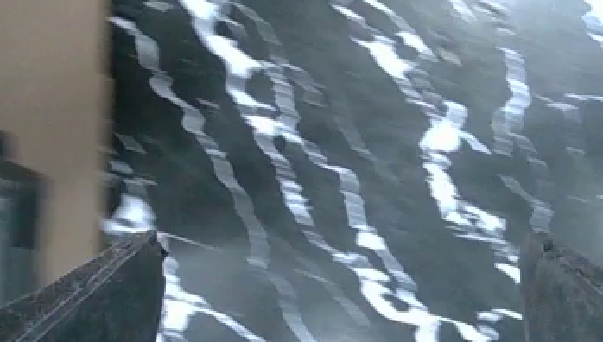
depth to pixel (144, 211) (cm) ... 37.2
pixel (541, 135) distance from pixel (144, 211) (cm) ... 19.4
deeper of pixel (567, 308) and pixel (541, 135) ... pixel (541, 135)
